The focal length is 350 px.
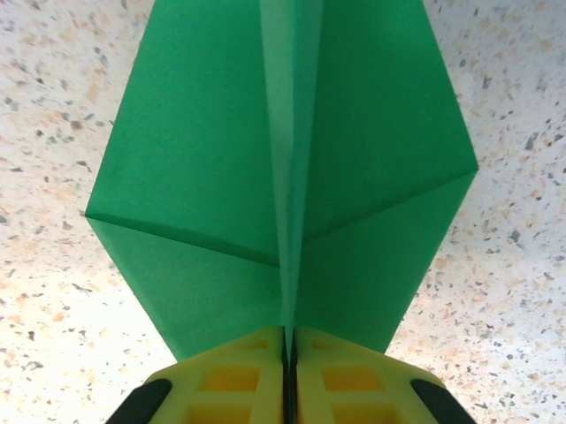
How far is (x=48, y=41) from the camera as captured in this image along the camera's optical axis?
3.98 inches

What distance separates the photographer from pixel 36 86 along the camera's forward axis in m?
0.10

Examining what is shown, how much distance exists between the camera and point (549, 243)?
0.12m

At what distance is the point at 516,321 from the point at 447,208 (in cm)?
5.5

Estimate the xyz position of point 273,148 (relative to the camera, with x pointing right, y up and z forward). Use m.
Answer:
(-0.003, 0.020, 0.104)

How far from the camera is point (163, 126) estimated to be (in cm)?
10.7

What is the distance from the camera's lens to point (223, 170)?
0.353ft

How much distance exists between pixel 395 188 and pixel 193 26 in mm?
77

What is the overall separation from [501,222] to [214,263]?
3.88 inches

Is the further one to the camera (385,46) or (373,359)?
(385,46)

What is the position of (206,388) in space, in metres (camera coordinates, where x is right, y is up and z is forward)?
(-0.015, -0.034, 0.067)

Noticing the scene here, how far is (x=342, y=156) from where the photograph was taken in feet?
0.33

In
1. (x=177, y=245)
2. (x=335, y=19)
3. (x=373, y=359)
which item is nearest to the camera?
(x=373, y=359)

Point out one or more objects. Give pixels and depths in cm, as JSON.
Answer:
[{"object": "plane", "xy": [204, 177], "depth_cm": 10.9}]

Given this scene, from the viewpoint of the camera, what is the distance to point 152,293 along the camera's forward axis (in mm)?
117

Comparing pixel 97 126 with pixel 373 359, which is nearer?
pixel 373 359

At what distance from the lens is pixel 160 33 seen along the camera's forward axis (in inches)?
3.93

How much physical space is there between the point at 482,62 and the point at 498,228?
55mm
